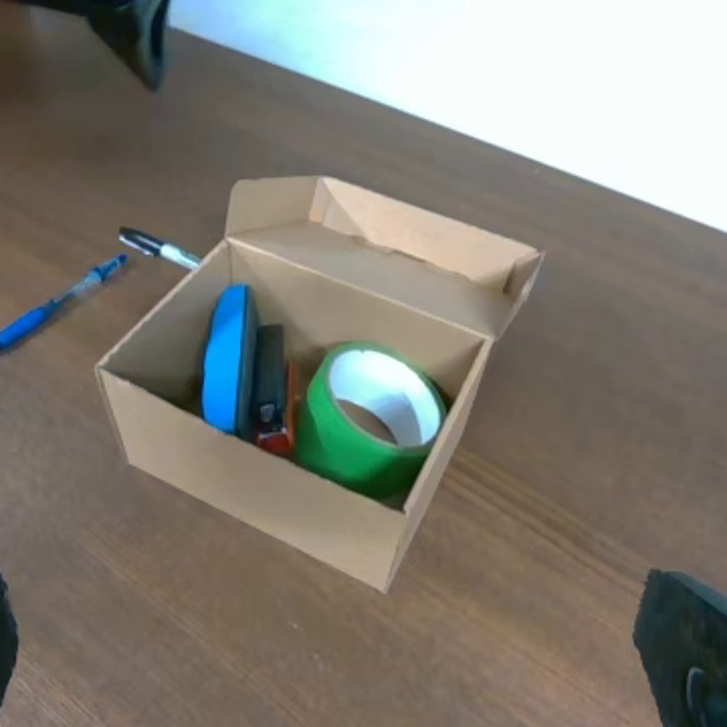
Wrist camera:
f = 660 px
Would denying that the blue magnetic whiteboard duster is to the right of the green tape roll be a mistake? Return JSON. -> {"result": "no"}
To stop the blue magnetic whiteboard duster from being pushed sideways into the green tape roll, which side of the blue magnetic whiteboard duster should a stopper go on, right or left, as the camera sees it? Return JSON. -> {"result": "right"}
